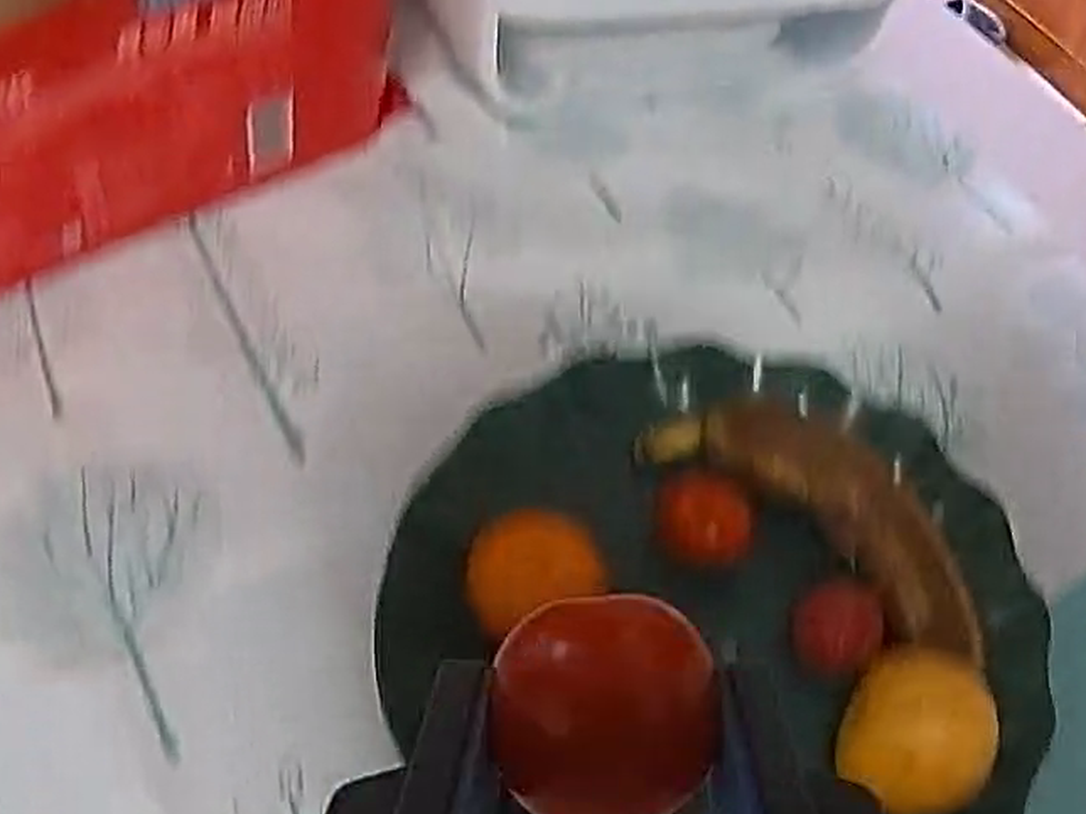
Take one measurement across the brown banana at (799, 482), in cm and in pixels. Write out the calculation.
True size ~ 12.7 cm
Opposite edges: (698, 412), (975, 605)
Apparent size = sqrt((975 - 698)**2 + (605 - 412)**2) = 338 px
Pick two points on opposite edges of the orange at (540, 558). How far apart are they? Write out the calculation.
True size ~ 4.6 cm
Opposite edges: (466, 592), (592, 536)
Apparent size = sqrt((592 - 466)**2 + (592 - 536)**2) = 138 px
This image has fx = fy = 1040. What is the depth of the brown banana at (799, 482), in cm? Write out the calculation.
Depth = focal length * true size / apparent size = 1040 * 12.7 / 338 = 39.1 cm
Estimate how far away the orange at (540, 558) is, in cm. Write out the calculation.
Depth = focal length * true size / apparent size = 1040 * 4.6 / 138 = 34.7 cm
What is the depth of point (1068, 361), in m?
0.47
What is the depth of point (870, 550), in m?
0.36
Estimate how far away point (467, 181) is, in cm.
48.9
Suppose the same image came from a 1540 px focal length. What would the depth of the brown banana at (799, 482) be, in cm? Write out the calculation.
Depth = focal length * true size / apparent size = 1540 * 12.7 / 338 = 57.9 cm
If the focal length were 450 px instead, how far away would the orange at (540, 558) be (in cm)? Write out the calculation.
Depth = focal length * true size / apparent size = 450 * 4.6 / 138 = 15.0 cm
